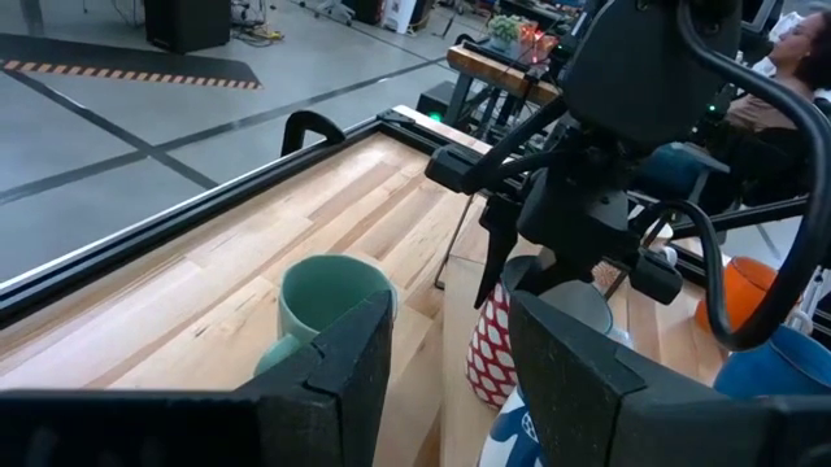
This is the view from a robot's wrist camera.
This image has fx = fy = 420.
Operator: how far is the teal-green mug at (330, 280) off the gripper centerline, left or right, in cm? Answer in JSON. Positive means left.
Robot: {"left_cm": 8.5}
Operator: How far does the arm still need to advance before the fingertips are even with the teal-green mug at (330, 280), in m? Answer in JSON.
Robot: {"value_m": 0.223}
